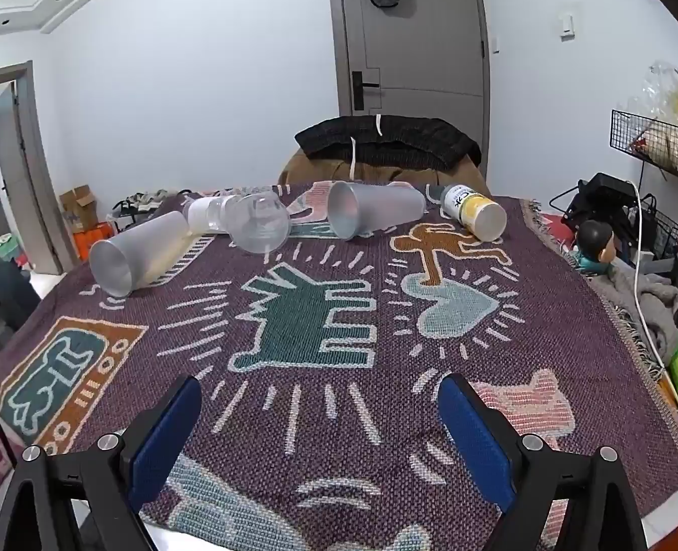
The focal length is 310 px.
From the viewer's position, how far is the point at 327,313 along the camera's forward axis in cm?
31.4

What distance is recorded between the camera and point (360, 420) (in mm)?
206

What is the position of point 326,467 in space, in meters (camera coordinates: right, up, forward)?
(-0.006, -0.125, 0.174)

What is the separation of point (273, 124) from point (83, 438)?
1851 millimetres

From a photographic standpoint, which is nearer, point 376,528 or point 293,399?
point 376,528

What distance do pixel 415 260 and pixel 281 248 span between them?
19.1 cm

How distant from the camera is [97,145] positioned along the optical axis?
5.656 ft

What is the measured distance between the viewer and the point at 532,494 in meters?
0.05

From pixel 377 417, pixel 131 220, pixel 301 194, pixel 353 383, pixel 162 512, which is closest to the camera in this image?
pixel 162 512

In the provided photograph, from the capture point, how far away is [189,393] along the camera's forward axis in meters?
0.09

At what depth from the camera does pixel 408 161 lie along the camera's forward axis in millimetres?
742

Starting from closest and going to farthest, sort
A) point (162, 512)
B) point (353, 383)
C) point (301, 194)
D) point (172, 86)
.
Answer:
point (162, 512)
point (353, 383)
point (301, 194)
point (172, 86)

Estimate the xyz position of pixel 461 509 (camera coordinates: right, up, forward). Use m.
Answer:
(0.079, -0.142, 0.139)

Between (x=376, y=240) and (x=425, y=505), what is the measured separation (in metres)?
0.36

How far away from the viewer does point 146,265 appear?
1.219ft

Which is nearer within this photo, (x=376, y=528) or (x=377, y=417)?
(x=376, y=528)

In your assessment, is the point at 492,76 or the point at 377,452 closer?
the point at 377,452

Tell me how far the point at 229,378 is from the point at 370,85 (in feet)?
5.76

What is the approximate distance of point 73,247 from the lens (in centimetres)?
205.5

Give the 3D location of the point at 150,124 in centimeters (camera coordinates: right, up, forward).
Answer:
(-127.6, 107.1, 166.7)

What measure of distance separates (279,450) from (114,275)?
1.119 feet

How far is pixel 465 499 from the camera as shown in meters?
0.14

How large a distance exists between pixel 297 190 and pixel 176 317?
1.241ft
